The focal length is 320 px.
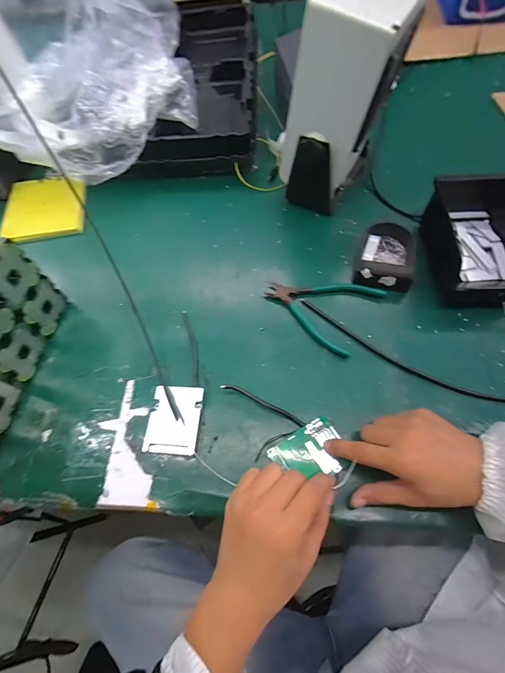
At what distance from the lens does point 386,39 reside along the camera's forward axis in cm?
30.5

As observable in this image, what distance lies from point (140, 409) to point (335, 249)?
14.37 inches

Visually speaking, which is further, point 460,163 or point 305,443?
point 460,163

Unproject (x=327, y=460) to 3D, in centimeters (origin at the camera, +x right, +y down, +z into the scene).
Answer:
(8.3, 13.8, 35.4)

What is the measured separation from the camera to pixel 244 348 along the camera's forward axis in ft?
1.408

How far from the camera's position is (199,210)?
21.56 inches

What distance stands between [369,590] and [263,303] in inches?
16.85

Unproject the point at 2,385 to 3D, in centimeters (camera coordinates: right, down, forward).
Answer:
(-30.3, 5.9, 38.7)

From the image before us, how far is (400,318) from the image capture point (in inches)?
17.01

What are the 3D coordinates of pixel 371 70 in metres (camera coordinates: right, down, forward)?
(0.125, -0.277, 0.332)

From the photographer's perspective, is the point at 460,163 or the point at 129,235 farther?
the point at 460,163

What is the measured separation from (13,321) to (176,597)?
45.0 centimetres

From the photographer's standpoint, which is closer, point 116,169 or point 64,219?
point 116,169

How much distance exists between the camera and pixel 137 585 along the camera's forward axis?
0.478m

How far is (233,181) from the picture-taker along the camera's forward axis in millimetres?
560

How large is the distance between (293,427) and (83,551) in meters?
0.840

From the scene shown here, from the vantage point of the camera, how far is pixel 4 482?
37.1 centimetres

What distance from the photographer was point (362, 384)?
0.397 meters

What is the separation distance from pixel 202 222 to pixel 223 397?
0.307m

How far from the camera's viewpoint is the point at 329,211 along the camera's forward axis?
510mm

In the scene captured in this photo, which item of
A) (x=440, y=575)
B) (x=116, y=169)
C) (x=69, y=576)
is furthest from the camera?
(x=69, y=576)

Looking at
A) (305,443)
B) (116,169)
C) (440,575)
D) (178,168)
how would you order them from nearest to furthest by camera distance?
1. (305,443)
2. (440,575)
3. (116,169)
4. (178,168)

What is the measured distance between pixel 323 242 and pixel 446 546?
1.471ft
